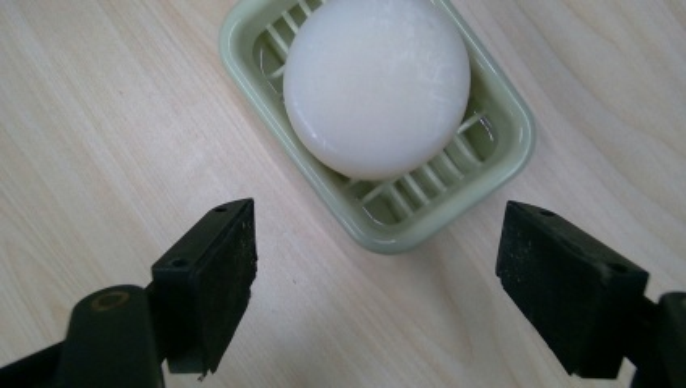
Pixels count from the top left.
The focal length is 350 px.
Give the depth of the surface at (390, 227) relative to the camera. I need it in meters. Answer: That's 0.148 meters.
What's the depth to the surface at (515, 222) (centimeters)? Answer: The camera is 9.0 centimeters from the surface at (515, 222).
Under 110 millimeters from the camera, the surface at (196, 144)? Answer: No
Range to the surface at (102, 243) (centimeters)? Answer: Approximately 18.6 centimeters.
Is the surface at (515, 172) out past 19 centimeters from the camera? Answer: No
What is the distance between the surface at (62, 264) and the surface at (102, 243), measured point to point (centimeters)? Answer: It's about 2.7 centimeters.
